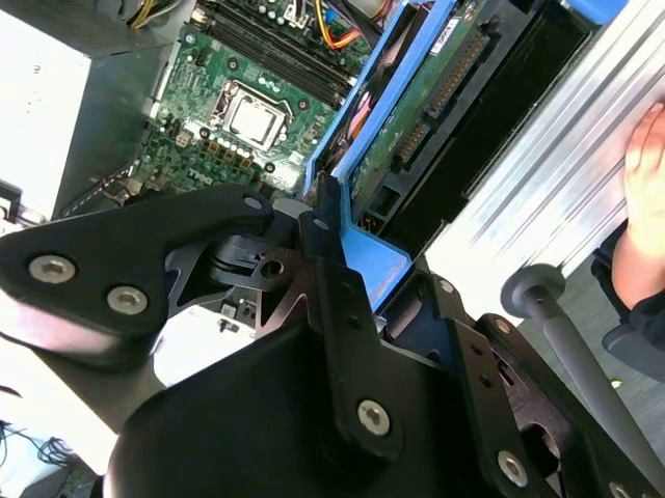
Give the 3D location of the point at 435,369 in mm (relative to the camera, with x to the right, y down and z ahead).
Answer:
(23, 28, 92)

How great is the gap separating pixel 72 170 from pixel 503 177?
1.369 ft

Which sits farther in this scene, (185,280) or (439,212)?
(439,212)

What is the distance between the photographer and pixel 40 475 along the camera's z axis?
189.6 cm

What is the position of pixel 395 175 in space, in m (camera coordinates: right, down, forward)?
(0.021, -0.023, 0.134)

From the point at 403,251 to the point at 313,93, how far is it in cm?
30.0

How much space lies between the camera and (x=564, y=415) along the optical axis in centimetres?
9.5

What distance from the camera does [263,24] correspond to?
0.36 m

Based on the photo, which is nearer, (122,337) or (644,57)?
(122,337)

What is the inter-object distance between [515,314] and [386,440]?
21.23 inches

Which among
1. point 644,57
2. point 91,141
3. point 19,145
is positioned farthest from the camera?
point 644,57

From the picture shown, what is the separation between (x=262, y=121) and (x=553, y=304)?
397 mm

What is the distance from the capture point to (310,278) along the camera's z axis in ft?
0.31

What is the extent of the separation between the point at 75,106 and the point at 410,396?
0.963ft

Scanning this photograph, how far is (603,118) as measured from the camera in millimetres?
426

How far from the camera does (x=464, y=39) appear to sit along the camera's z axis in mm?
117

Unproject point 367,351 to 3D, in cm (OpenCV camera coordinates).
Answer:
(0.7, 2.0, 7.9)

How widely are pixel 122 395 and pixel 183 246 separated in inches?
1.31

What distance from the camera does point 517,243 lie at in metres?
0.50

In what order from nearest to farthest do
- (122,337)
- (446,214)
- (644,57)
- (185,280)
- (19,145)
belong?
(122,337) < (185,280) < (446,214) < (19,145) < (644,57)

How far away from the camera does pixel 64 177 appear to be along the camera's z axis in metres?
0.30

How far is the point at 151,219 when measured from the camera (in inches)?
3.47
